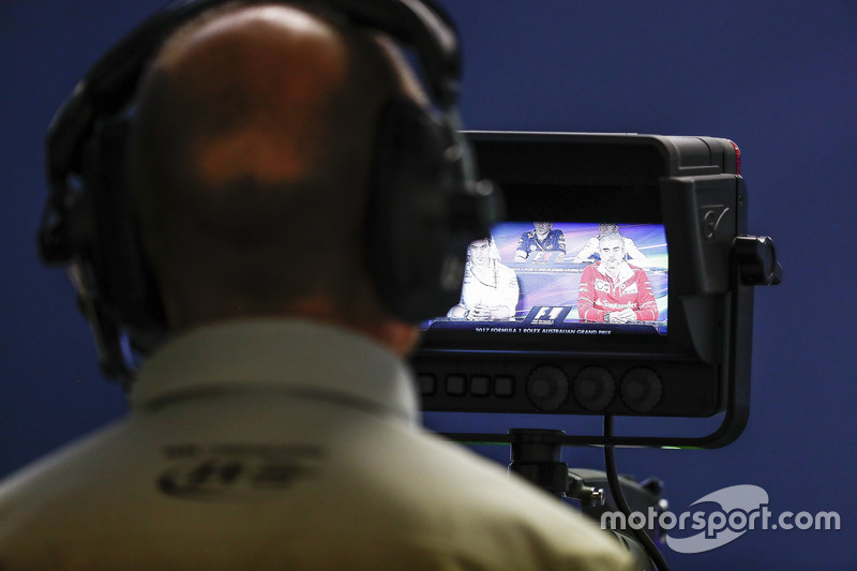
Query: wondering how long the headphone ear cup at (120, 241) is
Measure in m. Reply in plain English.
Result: The estimated length of the headphone ear cup at (120, 241) is 0.15 m.
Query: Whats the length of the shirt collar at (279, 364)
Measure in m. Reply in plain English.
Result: The estimated length of the shirt collar at (279, 364) is 0.14 m.
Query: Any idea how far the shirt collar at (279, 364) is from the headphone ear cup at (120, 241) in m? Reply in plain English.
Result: From the shirt collar at (279, 364) to the headphone ear cup at (120, 241) it is 0.23 m.
